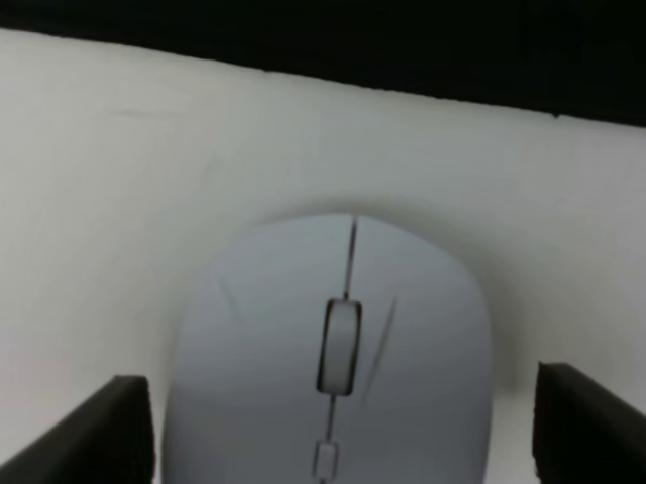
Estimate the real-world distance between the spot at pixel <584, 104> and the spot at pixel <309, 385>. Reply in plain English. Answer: Around 7.8 centimeters, point to point.
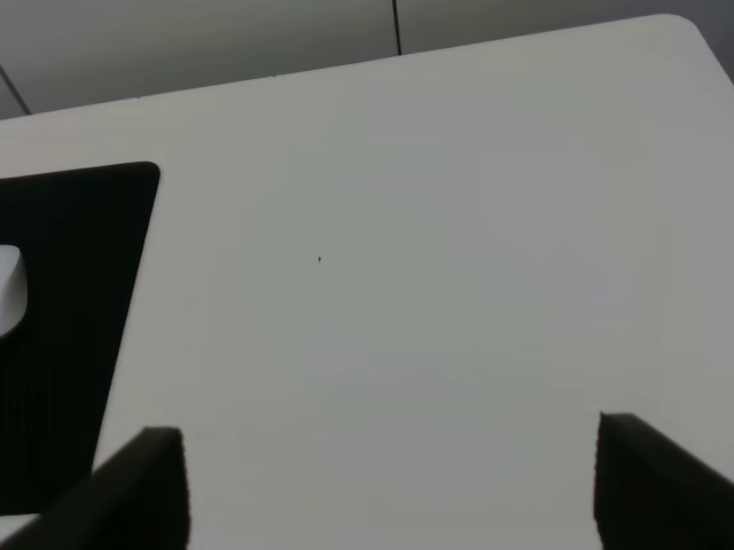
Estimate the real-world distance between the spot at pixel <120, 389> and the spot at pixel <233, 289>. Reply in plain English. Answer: Around 10.0 centimeters, point to point.
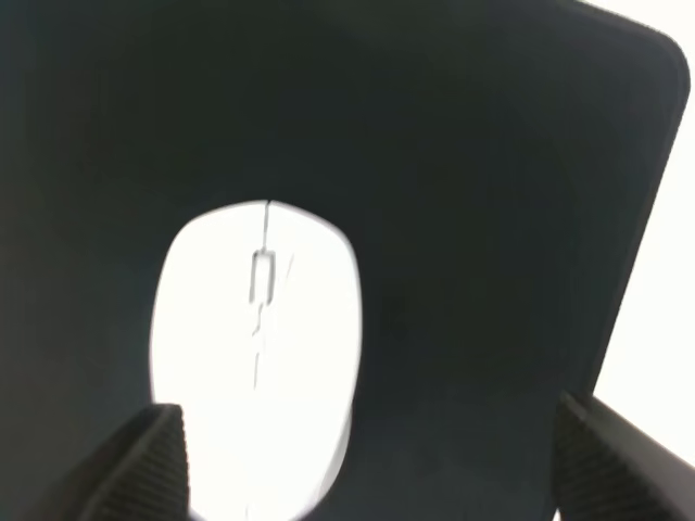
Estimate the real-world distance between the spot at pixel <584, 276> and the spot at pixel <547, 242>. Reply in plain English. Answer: Around 1.7 centimeters, point to point.
